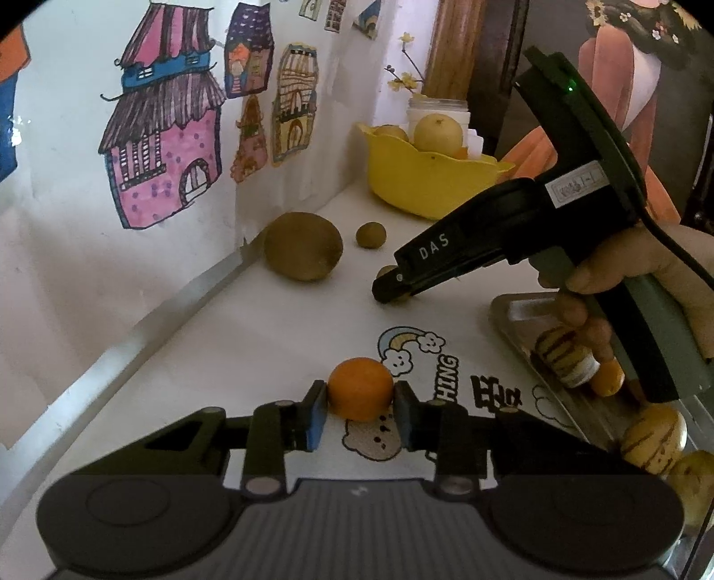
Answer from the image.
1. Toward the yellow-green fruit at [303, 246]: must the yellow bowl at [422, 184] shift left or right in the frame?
left
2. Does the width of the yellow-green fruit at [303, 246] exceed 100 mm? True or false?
false
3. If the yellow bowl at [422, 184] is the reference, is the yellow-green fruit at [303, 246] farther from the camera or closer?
closer
